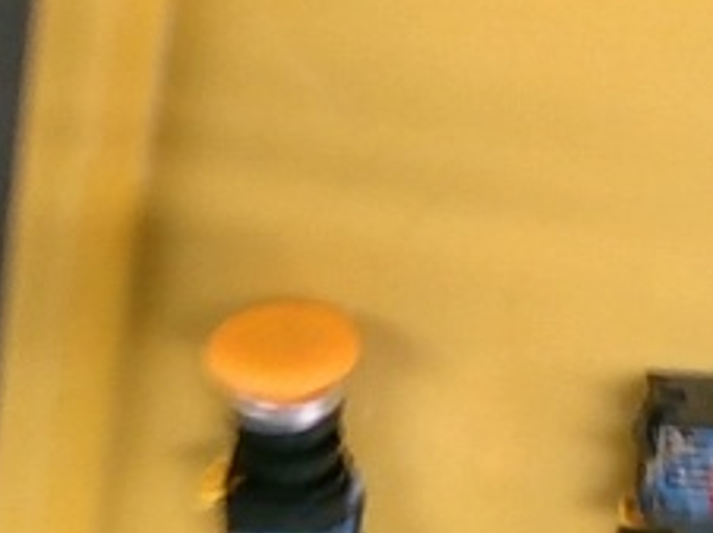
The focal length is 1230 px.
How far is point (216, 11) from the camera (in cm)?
30.6
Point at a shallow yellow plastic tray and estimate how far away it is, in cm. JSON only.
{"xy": [588, 121], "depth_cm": 30.5}
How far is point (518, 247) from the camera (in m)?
0.318
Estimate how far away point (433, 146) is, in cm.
31.2
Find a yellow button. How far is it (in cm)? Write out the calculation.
Location: (279, 354)
Edge pixels: (206, 353), (358, 353)
Apparent size = 358 − 206 = 152 px
Physical size ≈ 3.8 cm
Depth = focal length × physical size ÷ apparent size = 1230 × 3.8 ÷ 152 = 30.8 cm
